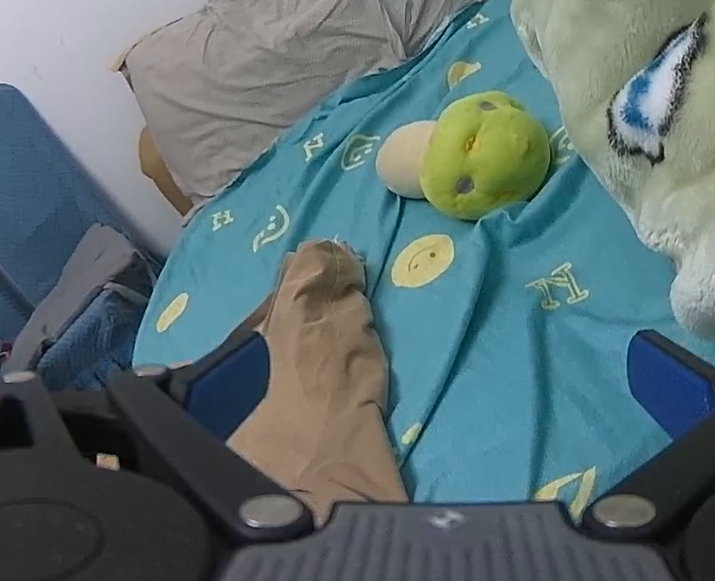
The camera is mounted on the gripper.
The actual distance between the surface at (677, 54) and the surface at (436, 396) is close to 27.4 cm.
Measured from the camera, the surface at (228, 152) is 110.6 cm away.
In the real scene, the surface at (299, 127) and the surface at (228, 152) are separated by 16.5 cm, point to point.
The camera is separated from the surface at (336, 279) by 55.2 cm.
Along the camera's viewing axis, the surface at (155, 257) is 149.8 cm out.
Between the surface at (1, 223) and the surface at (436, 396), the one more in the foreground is the surface at (436, 396).
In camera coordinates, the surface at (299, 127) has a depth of 102.8 cm.
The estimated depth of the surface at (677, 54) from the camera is 22.6 cm.
